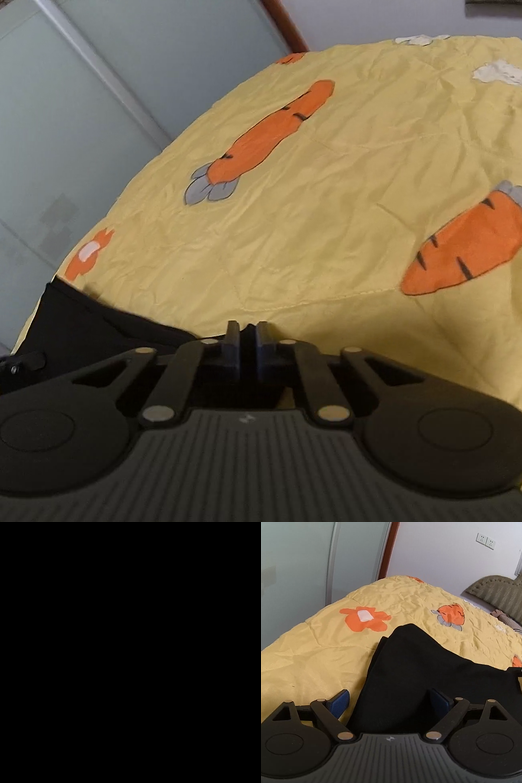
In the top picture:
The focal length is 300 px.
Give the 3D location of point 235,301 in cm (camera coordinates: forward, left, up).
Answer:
(20.2, 1.7, -2.7)

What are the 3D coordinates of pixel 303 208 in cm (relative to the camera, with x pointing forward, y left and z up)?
(22.2, -3.2, 4.0)

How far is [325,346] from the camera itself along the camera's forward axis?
150mm

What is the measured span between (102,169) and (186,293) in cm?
61.9

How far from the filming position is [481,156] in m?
0.16

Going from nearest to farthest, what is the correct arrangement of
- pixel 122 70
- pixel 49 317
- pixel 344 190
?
pixel 344 190 → pixel 49 317 → pixel 122 70

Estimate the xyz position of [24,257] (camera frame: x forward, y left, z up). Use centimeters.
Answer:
(57.0, 58.9, 0.8)

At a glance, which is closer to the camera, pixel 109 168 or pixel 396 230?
pixel 396 230

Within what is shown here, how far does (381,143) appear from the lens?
22.2 cm

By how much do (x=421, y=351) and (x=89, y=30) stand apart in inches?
37.87

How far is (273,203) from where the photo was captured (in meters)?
0.24

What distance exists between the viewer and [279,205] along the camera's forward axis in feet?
0.79

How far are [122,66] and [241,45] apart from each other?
18.89 inches

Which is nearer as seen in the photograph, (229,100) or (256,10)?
(229,100)

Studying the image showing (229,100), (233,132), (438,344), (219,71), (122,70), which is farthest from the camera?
(219,71)

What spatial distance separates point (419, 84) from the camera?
24.5 cm

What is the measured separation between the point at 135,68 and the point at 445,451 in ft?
3.07

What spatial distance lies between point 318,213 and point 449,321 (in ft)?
0.40

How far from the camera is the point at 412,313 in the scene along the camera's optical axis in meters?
0.14

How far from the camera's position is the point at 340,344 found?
0.15 metres

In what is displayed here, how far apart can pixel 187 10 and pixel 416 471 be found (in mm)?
1132

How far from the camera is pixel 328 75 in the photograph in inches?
14.46
